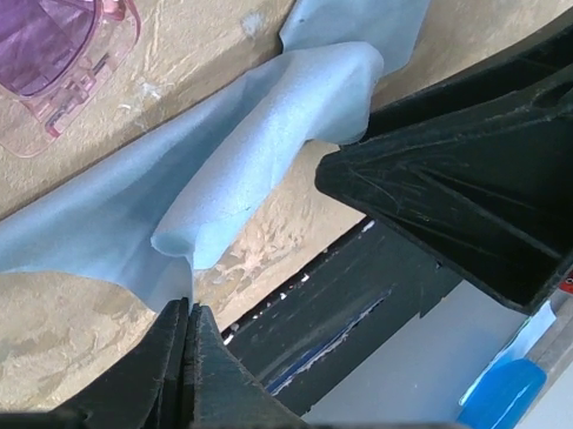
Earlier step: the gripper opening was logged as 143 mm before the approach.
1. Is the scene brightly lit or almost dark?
Brightly lit
2. Pixel (x=564, y=301) and pixel (x=88, y=296): which is further from the camera? Return JSON.
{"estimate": "pixel (x=564, y=301)"}
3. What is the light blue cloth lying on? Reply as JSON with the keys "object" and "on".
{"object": "light blue cloth", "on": "worn beige surface"}
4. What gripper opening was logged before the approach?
143 mm
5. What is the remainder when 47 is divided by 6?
The remainder is 5, because 6 times 7 is 42 and 47 minus 42 is 5.
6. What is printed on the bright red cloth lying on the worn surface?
The cloth is light blue, not red, and looks plain.
